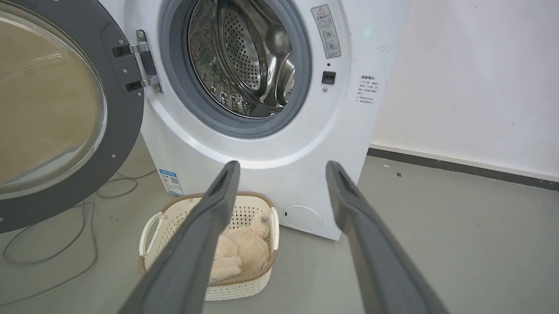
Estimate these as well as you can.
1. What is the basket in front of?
The washing machine.
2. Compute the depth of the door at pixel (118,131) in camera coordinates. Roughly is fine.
Looks like 47 cm.
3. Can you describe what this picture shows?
A gripper reaches toward a basket holding something soft and beige, on a grey floor in front of a white washing machine with its round door open.
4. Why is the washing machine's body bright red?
The washing machine's body is white, not red.
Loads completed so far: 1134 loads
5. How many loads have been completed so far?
1134 loads
